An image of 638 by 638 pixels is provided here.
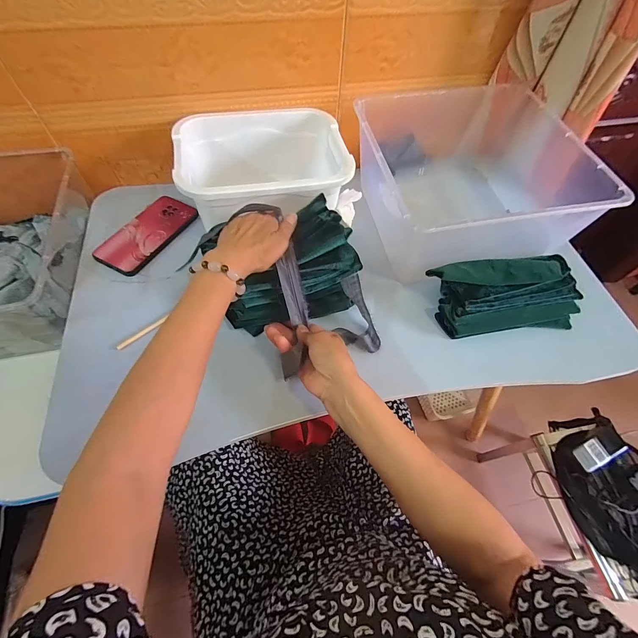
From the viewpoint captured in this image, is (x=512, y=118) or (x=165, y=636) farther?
(x=165, y=636)

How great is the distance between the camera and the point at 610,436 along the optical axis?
2.412 feet

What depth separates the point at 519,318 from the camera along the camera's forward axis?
46.6 centimetres

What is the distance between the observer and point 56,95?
442 millimetres

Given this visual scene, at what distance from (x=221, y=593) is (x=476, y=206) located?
0.74 meters

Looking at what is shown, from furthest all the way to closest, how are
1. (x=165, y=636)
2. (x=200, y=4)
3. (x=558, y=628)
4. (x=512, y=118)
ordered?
(x=165, y=636), (x=512, y=118), (x=200, y=4), (x=558, y=628)

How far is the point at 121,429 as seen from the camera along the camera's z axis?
230 mm

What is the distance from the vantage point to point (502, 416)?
1.05 meters

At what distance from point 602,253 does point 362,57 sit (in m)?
1.32

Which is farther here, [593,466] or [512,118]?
[593,466]

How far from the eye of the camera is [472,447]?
40.09 inches

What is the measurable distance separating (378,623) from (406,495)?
0.11 metres

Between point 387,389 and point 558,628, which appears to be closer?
point 558,628

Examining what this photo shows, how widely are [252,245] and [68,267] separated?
310 mm

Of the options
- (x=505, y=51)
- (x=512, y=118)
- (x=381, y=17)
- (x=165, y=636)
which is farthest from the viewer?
(x=165, y=636)

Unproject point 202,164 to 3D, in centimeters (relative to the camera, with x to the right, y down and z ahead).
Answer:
(-19.1, -25.3, 53.4)

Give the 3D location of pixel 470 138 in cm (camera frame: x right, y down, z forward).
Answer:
(29.3, -35.0, 63.1)

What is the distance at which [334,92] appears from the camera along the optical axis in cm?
52.2

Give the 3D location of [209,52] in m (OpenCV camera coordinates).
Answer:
(-0.152, -0.368, 0.450)

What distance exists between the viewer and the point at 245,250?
364 millimetres

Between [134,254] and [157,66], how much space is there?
0.852 feet

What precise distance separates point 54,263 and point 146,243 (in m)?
0.12

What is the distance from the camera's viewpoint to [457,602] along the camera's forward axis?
0.732 feet
